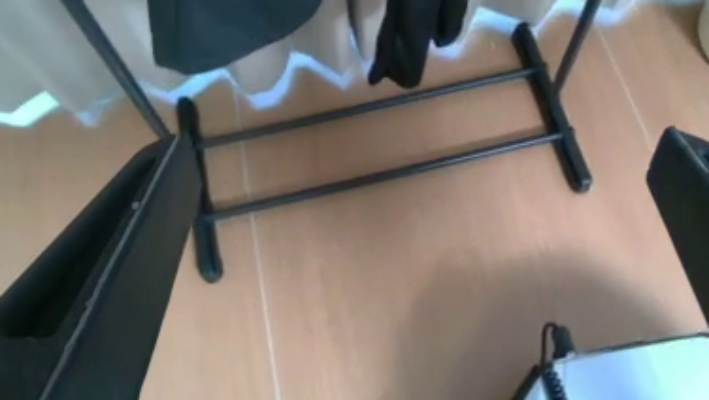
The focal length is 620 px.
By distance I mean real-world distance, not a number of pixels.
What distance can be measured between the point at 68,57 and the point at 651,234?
1160 millimetres

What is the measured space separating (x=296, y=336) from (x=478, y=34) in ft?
2.486

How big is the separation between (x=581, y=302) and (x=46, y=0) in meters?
1.065

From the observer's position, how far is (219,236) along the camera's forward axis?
3.968 feet

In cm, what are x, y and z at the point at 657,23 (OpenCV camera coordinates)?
(68.6, -40.0, 133.3)

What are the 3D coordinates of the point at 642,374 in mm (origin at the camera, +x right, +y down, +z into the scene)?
(400, 242, 839)

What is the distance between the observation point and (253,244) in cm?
119.8

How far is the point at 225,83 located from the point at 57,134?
14.56 inches

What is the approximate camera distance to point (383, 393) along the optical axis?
42.29 inches

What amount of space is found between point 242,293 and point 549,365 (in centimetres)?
56.8

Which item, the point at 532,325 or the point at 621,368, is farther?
the point at 532,325

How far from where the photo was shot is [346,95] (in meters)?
1.315

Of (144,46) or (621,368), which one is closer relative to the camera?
(621,368)

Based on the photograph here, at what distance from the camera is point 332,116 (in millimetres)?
1281

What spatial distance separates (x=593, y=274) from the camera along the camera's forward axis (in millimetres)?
1130

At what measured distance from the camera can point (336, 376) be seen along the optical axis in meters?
1.089

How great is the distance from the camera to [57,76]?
121.8 cm

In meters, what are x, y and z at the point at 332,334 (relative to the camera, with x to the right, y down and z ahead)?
(-0.037, 0.241, 1.120)

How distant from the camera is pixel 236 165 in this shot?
4.167 feet

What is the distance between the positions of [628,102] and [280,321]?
84.4 centimetres
